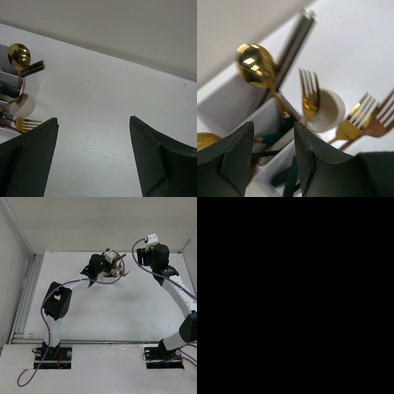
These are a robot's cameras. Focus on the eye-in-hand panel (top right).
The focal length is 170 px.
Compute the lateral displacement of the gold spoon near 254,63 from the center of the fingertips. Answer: Roughly 1.9 cm left.
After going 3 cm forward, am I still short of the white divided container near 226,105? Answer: Yep.
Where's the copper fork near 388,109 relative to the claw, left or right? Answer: Easy: right.
